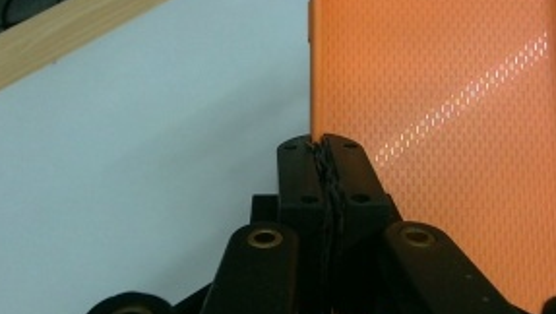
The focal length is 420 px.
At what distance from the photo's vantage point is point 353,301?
0.068m

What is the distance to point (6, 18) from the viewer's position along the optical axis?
4.564 ft

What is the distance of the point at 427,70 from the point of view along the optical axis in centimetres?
10.3

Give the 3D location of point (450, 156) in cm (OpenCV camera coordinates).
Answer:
(4.1, 0.0, 10.0)

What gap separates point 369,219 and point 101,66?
0.297m

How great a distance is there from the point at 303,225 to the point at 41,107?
29.4 centimetres

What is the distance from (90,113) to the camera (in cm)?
29.0

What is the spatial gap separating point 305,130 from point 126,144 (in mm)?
116

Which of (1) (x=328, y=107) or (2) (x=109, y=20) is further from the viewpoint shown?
(2) (x=109, y=20)

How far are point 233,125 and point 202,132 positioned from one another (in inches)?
0.81

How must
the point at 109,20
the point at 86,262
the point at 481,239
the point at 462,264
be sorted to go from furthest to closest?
the point at 109,20, the point at 86,262, the point at 481,239, the point at 462,264

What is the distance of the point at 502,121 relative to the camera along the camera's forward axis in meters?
0.101

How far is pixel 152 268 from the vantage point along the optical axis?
9.00 inches

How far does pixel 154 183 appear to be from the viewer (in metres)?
0.256

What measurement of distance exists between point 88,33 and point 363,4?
1.057ft

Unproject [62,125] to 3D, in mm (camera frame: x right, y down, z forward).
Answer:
(-147, -22, 287)

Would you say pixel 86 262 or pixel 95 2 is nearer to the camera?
pixel 86 262

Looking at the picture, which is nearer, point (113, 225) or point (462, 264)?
point (462, 264)

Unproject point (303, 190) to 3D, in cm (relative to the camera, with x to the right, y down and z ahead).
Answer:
(0.4, 0.5, 6.8)

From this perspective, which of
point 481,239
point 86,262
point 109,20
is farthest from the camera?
point 109,20

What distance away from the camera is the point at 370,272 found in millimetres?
66

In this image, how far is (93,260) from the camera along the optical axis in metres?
0.234
